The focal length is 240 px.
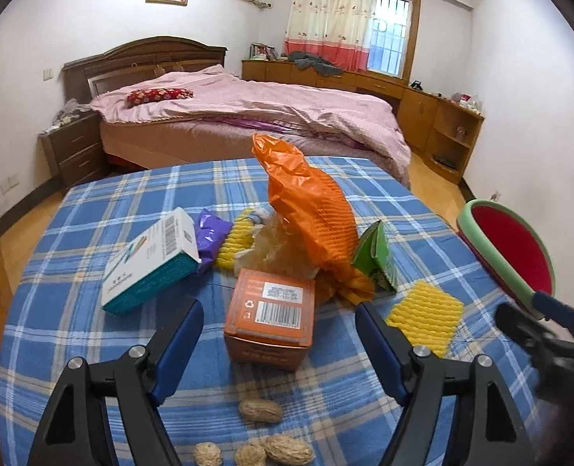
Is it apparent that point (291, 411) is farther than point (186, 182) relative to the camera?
No

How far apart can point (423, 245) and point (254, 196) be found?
0.214 metres

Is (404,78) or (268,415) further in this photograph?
(404,78)

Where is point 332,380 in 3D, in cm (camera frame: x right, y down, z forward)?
(3.0, 9.6, 13.4)

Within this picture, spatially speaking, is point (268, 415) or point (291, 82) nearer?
point (268, 415)

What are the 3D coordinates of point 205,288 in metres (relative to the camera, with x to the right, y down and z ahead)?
(-0.065, 0.044, 0.181)

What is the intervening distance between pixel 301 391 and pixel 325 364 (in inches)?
1.01

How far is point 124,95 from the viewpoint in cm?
122.0

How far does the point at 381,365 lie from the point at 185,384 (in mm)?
118

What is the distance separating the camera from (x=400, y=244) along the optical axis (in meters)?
0.249

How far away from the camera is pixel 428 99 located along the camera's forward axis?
2.128 meters

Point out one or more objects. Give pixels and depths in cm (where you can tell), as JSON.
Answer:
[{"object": "orange mesh bag", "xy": [307, 212]}, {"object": "small orange carton", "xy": [272, 313], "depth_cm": 11.6}, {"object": "nightstand", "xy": [75, 145]}, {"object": "purple wrapper", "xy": [211, 237], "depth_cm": 20.1}, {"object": "blue plaid table", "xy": [89, 223], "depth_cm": 22.1}, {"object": "green packet", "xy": [375, 255], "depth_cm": 16.0}]

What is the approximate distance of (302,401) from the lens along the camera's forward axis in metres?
0.121

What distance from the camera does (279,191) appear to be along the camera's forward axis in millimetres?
135

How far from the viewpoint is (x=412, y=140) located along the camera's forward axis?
2533 millimetres

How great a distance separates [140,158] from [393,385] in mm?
1527

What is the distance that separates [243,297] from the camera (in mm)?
120

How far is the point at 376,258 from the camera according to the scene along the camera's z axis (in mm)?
160
